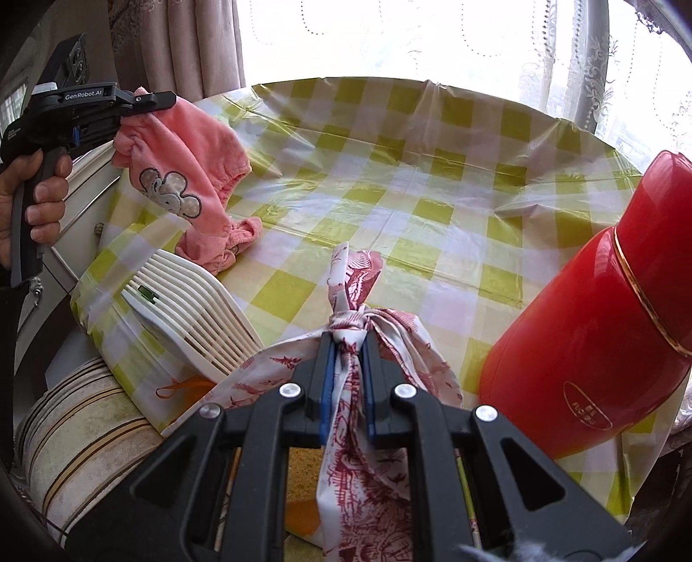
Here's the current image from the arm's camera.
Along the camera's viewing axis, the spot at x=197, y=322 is 14.2 cm out.
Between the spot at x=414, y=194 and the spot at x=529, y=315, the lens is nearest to the spot at x=529, y=315.
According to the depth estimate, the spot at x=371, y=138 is 46.2 cm from the camera.
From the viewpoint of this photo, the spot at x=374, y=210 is 38.5 cm away.
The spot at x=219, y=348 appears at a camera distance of 16.4 cm.
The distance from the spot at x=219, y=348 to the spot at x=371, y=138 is 44.5 cm.
